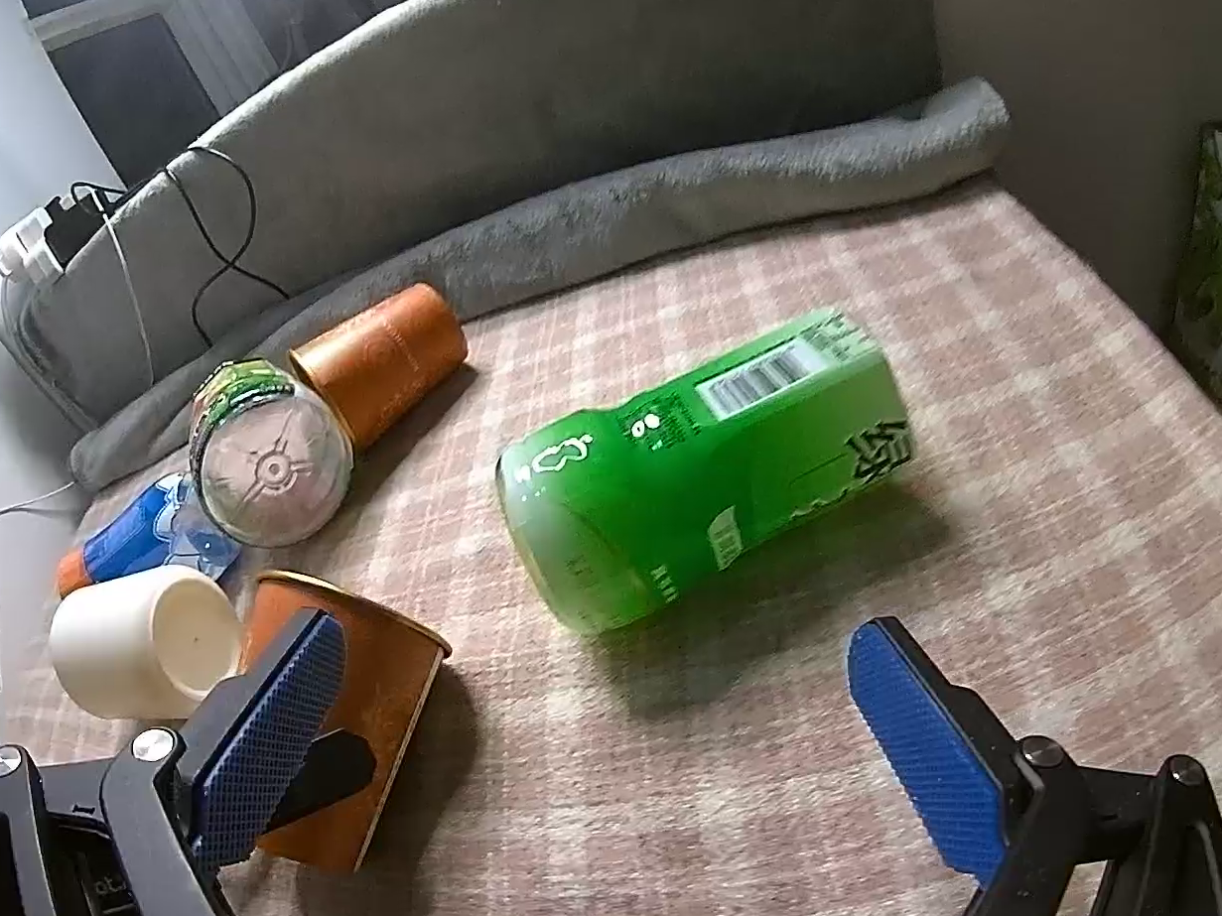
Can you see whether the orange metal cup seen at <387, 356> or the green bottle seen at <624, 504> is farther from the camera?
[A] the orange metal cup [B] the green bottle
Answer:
A
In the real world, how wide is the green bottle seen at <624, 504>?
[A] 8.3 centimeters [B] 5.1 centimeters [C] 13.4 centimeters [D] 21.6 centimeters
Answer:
B
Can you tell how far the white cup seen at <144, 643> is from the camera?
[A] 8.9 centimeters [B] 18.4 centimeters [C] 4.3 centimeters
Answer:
B
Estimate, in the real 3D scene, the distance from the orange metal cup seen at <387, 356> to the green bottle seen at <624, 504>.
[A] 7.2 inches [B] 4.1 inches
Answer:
A
